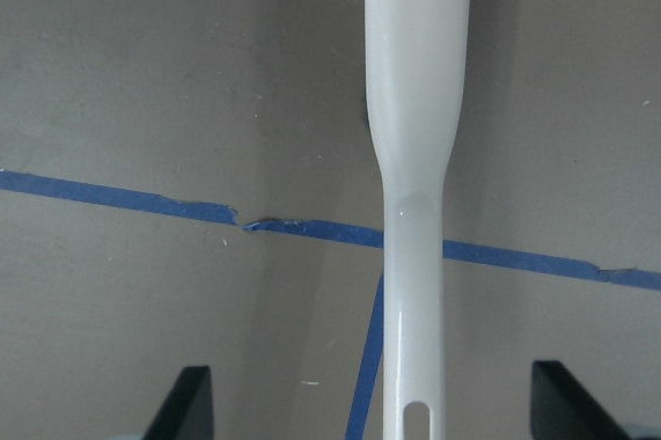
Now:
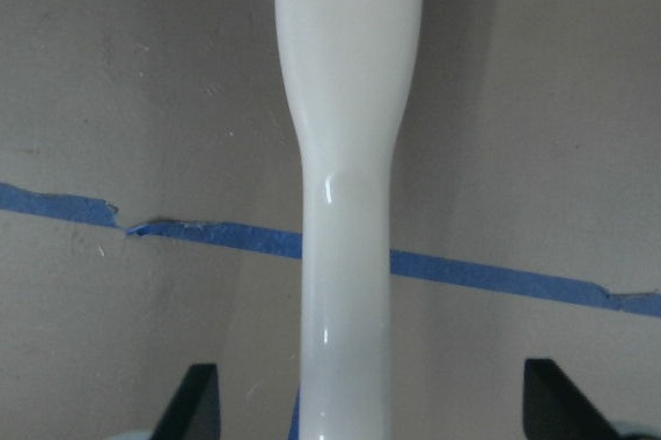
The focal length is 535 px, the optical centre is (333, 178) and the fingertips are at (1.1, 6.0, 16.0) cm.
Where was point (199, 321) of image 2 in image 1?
[294, 292]
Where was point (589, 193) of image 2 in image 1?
[584, 195]
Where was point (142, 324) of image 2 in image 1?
[253, 295]
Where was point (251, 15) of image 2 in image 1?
[335, 71]
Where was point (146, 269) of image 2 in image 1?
[256, 255]
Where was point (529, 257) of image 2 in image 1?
[538, 243]
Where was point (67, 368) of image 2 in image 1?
[197, 327]
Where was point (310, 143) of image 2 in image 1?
[390, 174]
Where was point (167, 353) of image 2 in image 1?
[270, 316]
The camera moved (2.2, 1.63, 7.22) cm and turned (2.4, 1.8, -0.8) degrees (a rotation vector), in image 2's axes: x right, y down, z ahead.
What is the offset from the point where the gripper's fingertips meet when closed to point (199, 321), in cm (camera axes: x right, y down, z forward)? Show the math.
Match in image 1: (294, 292)
Lens distortion: small
With the camera's turn undone = (294, 292) rotated by (-2.4, -1.8, 0.8) degrees = (275, 315)
Disparity in x = 275 - 199 = 76 px
Pixels from centre = 275 - 333 = -58 px
Depth = (focal length * move right - pixels from centre * move ahead) / disparity = (535 * 2.2 - (-58) * 7.22) / 76 = (1177 - (-418.76)) / 76 = 1595.76 / 76 = 21.0 cm
Right of the camera = (x - centre x) * depth / focal length = (199 - 333) * 21.0 / 535 = -5.3 cm
Down from the camera = (y - centre y) * depth / focal length = (321 - 178) * 21.0 / 535 = 5.6 cm
From the fingertips = (right, down, depth) - fingertips = (-5.3, 5.6, 21.0) - (1.1, 6.0, 16.0) = (-6.4, -0.4, 5.0) cm
Would the fingertips close on that exact spot? no
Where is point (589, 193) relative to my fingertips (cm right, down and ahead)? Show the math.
Match in image 1: (584, 195)
Lens distortion: small
With the camera's turn undone = (584, 195) rotated by (-2.4, -1.8, 0.8) degrees = (564, 220)
Disparity in y = 220 - 193 = 27 px
Pixels from centre = 220 - 178 = 42 px
Depth = (focal length * move down - pixels from centre * move ahead) / disparity = (535 * 1.63 - 42 * 7.22) / 27 = (872.05 - 303.24) / 27 = 568.81 / 27 = 21.1 cm
Right of the camera = (x - centre x) * depth / focal length = (589 - 333) * 21.1 / 535 = 10.1 cm
Down from the camera = (y - centre y) * depth / focal length = (193 - 178) * 21.1 / 535 = 0.6 cm
From the fingertips = (right, down, depth) - fingertips = (10.1, 0.6, 21.1) - (1.1, 6.0, 16.0) = (9.0, -5.4, 5.1) cm
Would the fingertips close on that exact spot? no
